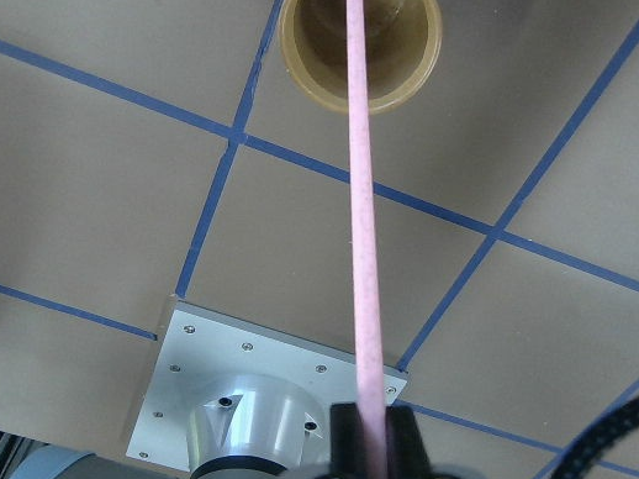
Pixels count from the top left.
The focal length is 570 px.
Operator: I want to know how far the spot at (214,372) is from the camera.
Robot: 59.7 centimeters
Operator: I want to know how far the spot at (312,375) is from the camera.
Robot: 59.4 centimeters
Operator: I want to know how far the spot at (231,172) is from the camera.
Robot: 47.5 centimeters
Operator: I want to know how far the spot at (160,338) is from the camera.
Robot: 58.3 centimeters
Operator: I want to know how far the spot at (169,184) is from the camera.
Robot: 48.4 centimeters
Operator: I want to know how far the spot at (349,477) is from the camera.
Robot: 11.7 centimeters
